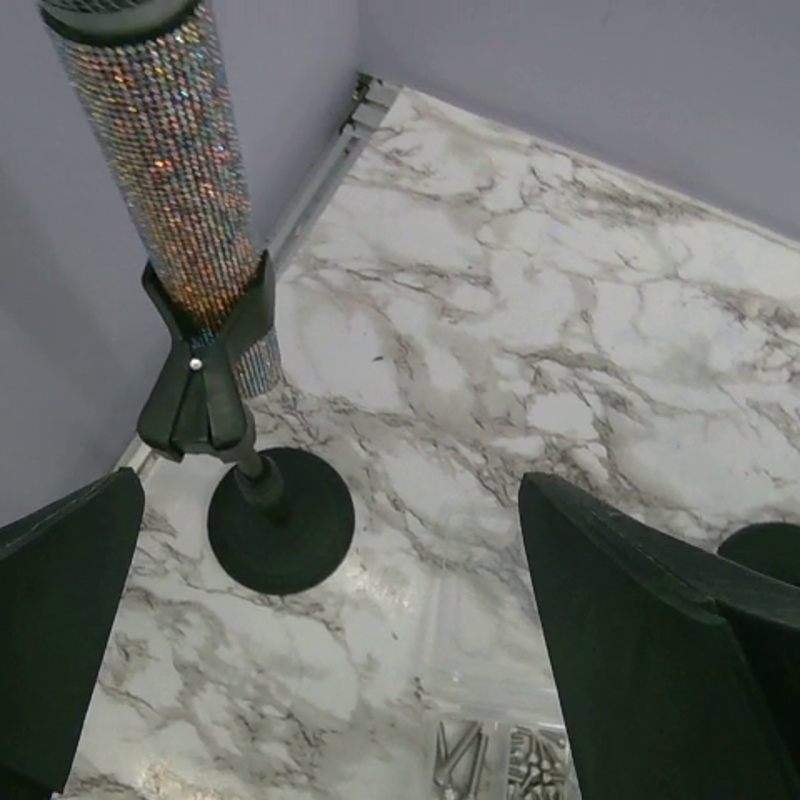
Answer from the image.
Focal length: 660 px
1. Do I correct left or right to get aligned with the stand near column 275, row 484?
left
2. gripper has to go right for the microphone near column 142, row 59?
no
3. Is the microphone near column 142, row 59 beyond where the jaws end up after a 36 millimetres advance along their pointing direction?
yes
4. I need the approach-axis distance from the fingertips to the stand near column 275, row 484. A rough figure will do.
approx. 0.13 metres
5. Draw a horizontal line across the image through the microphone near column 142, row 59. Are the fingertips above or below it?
below
